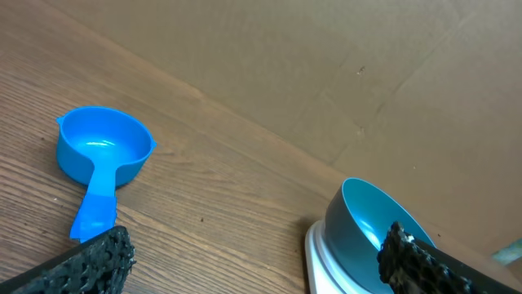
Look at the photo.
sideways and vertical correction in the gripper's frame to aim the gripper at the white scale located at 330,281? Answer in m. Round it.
0.08 metres right, 0.22 metres down
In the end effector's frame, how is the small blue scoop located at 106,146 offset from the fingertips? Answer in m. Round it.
0.18 metres left, 0.06 metres down, 0.21 metres forward
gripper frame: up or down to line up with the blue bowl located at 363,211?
Down
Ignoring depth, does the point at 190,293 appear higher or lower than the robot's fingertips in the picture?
Lower
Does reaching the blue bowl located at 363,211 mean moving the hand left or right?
Right
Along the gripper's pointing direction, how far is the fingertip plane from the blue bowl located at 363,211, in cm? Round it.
~26 centimetres
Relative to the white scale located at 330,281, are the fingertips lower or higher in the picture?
Higher
